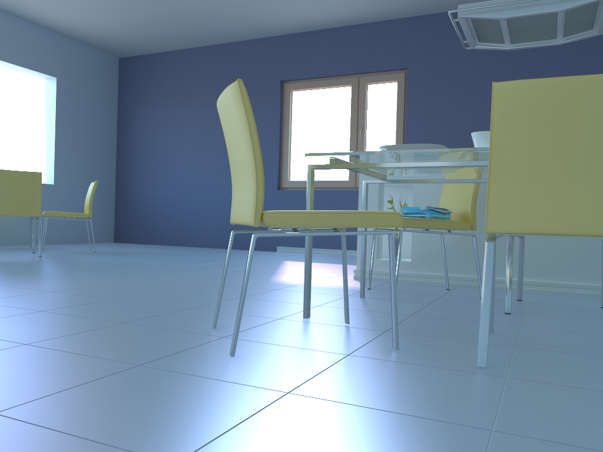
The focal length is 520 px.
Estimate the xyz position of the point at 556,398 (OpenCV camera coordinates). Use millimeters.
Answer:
(521, 353, 1065)

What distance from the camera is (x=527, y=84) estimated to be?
48.1 inches

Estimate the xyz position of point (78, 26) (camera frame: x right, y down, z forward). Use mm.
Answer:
(-2542, -2268, 5941)

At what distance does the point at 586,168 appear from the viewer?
1212mm

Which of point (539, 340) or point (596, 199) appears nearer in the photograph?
point (596, 199)

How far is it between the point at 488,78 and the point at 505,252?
2733mm

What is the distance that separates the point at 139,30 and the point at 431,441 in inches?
242

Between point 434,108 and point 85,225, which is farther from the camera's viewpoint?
point 85,225

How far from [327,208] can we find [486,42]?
105 inches

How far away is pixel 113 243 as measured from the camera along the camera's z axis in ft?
22.1

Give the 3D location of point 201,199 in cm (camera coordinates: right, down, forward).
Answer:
(-124, -32, 647)

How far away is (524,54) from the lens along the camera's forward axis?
4.91 meters

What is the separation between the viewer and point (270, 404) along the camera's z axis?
0.99m

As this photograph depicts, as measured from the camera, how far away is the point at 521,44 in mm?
3430

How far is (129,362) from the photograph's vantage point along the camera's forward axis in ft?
4.06

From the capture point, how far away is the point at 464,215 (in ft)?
8.44

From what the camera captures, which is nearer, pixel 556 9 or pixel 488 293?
pixel 488 293

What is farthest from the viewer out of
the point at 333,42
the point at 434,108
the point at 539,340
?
the point at 333,42

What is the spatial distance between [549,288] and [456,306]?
85 centimetres

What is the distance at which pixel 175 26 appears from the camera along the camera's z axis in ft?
19.2

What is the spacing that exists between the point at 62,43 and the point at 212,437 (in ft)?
21.6

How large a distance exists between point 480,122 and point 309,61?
2007 millimetres

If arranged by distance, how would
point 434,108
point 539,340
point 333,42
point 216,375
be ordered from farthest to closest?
point 333,42 → point 434,108 → point 539,340 → point 216,375
